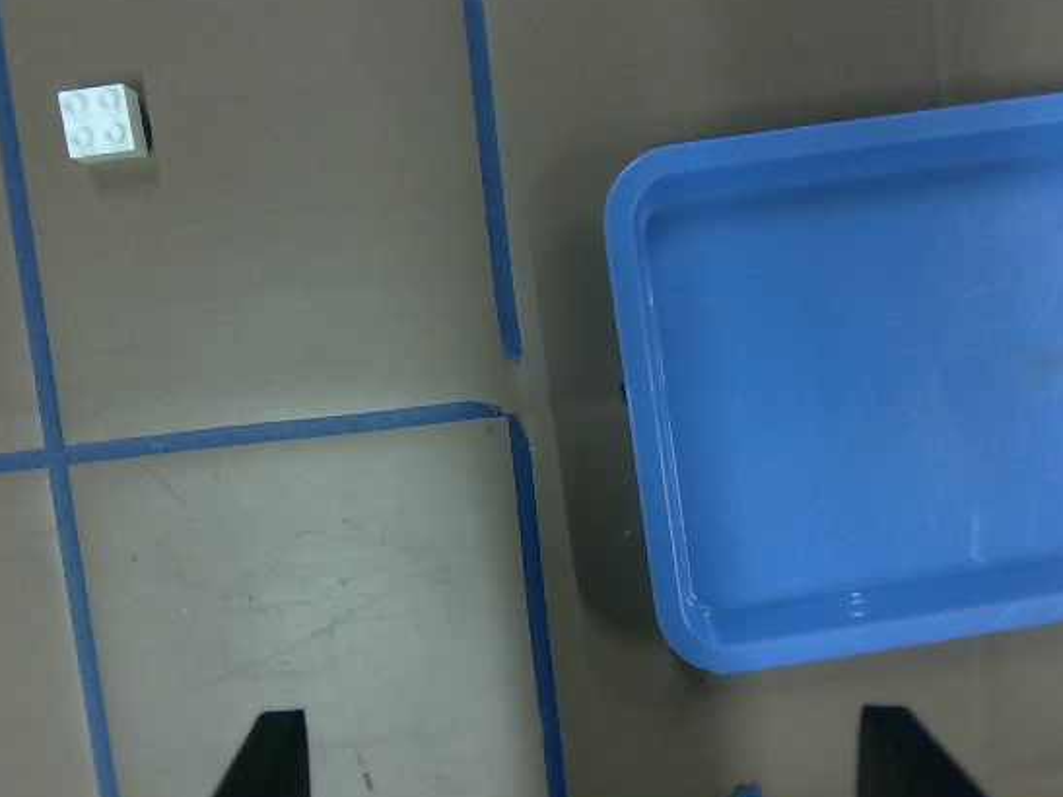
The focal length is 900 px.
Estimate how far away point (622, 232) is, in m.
0.441
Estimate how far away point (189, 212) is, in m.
0.465
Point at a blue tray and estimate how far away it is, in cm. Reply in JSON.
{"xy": [877, 311], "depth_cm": 48.0}
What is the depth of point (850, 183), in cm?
47.3
